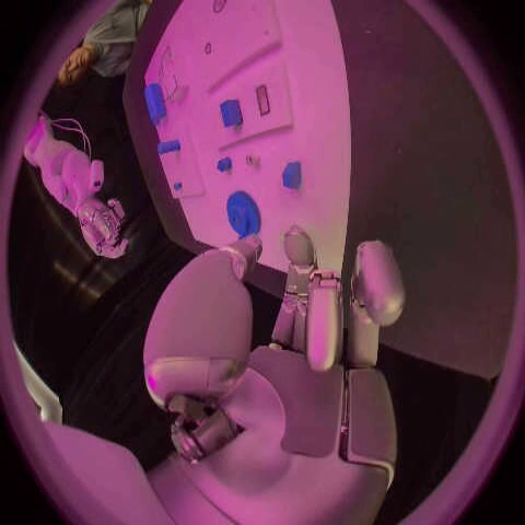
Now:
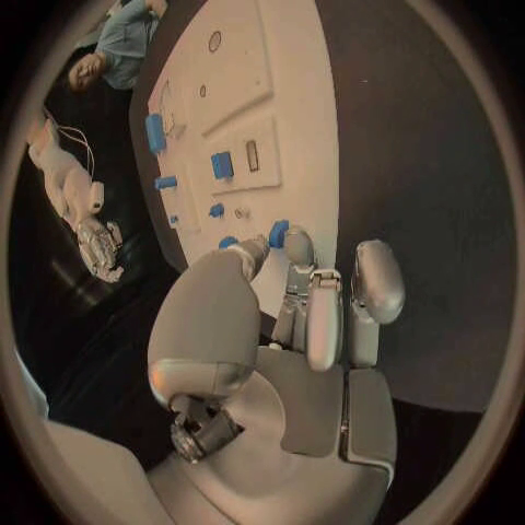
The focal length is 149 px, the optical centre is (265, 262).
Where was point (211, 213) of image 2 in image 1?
[218, 168]
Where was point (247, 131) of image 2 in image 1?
[257, 78]
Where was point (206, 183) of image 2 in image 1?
[212, 138]
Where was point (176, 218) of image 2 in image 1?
[179, 184]
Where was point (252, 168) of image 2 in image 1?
[262, 112]
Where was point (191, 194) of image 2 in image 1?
[196, 154]
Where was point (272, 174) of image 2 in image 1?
[284, 115]
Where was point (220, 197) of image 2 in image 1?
[228, 149]
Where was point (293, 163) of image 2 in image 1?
[305, 104]
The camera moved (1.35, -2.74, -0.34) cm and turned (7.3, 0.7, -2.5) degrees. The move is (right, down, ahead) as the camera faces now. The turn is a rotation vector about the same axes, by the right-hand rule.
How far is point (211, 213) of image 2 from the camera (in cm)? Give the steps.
Match in image 1: (218, 168)
Lens distortion: too large to triangulate
Depth ≈ 18.8 cm
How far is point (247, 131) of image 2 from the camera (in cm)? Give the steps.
Match in image 1: (257, 78)
Lens distortion: too large to triangulate
Depth ≈ 11.9 cm
